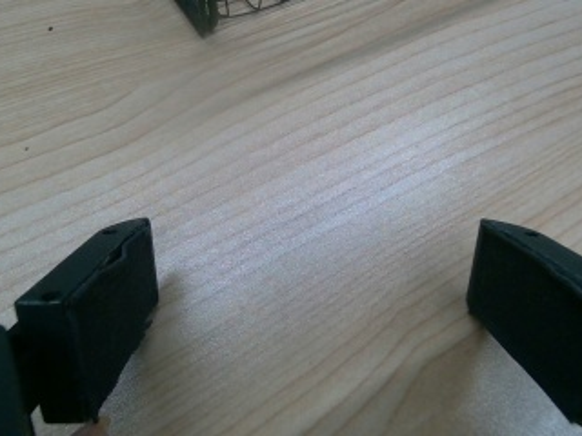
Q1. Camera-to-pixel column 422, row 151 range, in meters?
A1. 0.127

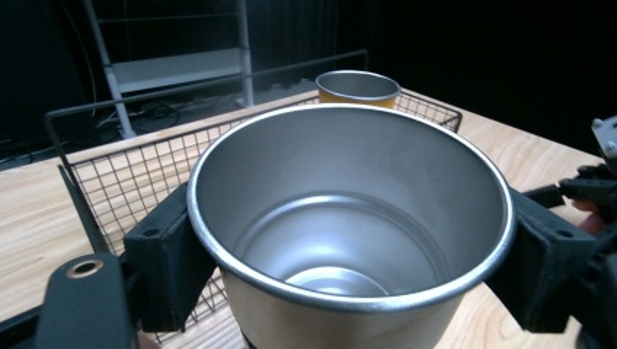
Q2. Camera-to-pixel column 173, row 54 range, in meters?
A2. 1.882

